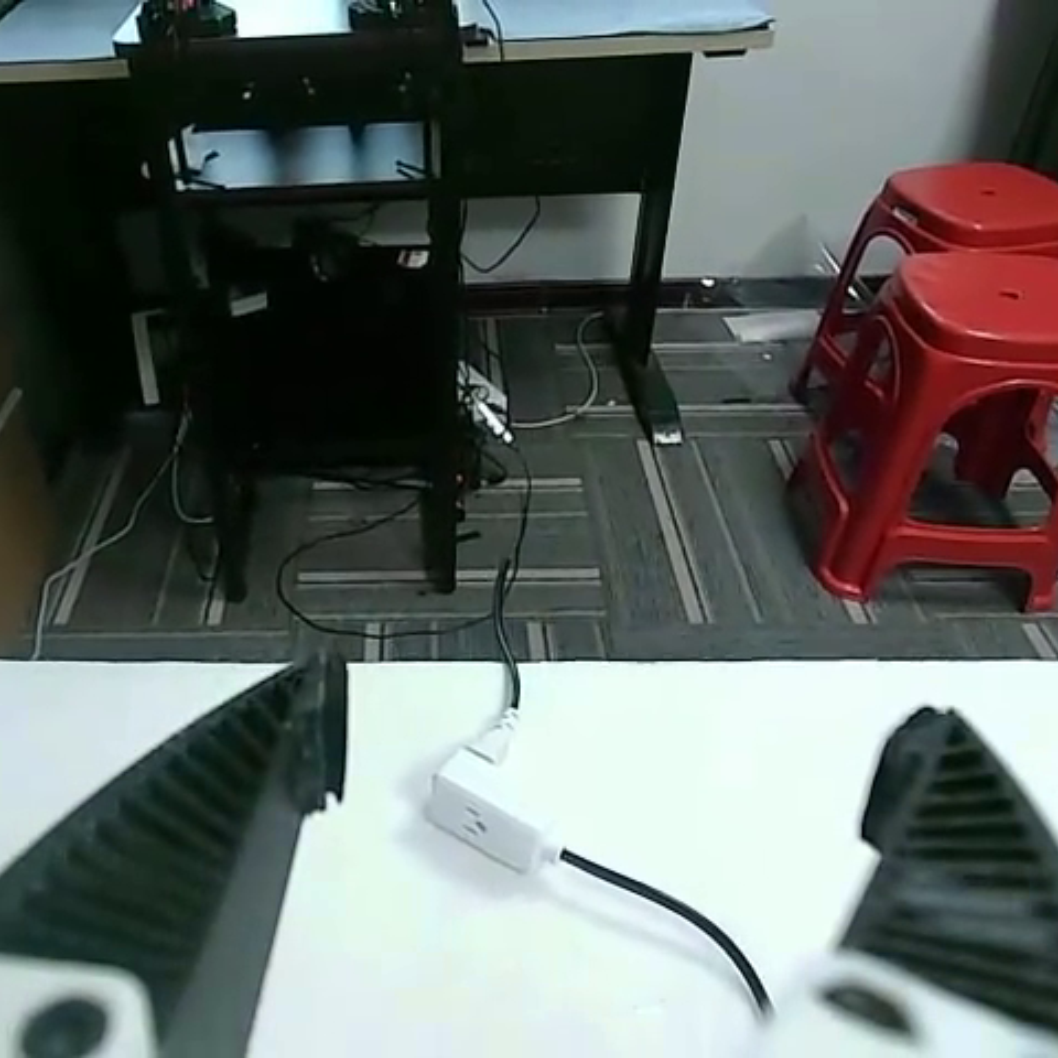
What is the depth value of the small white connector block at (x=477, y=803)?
Roughly 38.3 cm from the viewpoint.
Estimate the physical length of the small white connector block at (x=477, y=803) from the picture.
My estimate is 5.3 cm.
